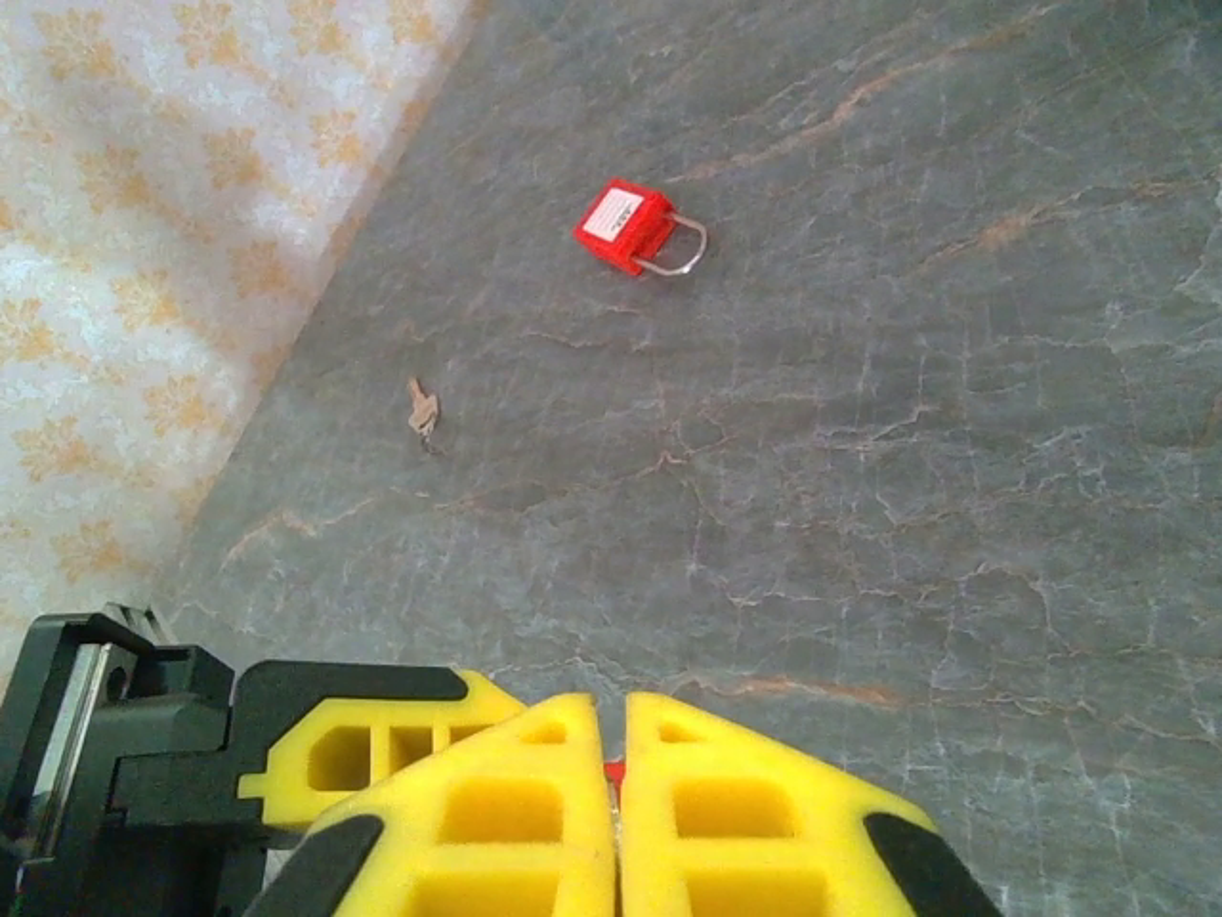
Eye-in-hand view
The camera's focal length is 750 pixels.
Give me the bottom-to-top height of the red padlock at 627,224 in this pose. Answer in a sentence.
It's 2.1 centimeters tall.

